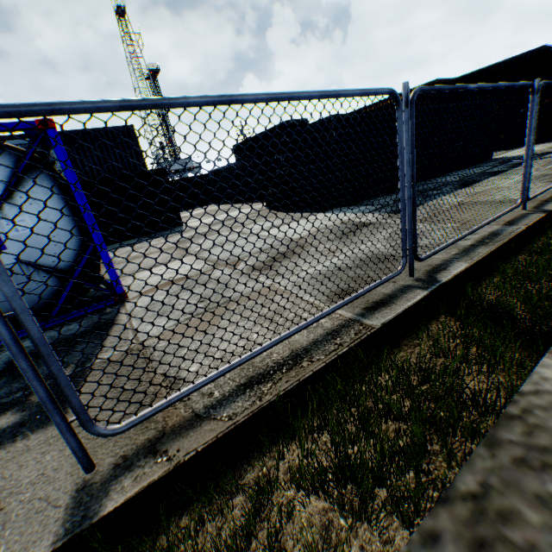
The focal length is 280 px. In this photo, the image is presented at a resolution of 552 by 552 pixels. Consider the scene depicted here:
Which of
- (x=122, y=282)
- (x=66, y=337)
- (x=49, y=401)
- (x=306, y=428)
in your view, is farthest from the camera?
(x=122, y=282)

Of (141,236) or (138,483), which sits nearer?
(138,483)

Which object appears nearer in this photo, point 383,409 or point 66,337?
point 383,409

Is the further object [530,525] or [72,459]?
[72,459]

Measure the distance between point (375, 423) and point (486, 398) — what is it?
2.40 feet

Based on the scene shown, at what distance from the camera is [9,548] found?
1.52 metres

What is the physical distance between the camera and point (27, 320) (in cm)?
153

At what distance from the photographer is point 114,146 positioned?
1631 mm

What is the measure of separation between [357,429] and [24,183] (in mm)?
5531

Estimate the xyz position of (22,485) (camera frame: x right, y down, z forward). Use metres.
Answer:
(-1.72, 1.42, 1.87)

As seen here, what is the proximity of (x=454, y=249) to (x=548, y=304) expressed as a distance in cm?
179

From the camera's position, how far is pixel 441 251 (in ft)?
14.0

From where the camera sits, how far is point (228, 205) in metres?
21.5

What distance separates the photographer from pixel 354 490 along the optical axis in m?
1.54

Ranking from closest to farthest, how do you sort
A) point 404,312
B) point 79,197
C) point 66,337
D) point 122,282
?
point 404,312 < point 66,337 < point 79,197 < point 122,282

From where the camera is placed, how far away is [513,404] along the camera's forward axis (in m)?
1.18

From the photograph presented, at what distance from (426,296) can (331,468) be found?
226 centimetres

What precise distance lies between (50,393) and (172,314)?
2412 millimetres

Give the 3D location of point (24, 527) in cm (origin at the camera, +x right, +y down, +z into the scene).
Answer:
(-146, 146, 161)

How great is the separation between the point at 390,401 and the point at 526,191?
5836 millimetres

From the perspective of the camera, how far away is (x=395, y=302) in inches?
123

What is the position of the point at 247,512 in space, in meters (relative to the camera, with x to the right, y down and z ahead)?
(-0.15, 1.27, 1.49)

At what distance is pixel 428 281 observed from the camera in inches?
136
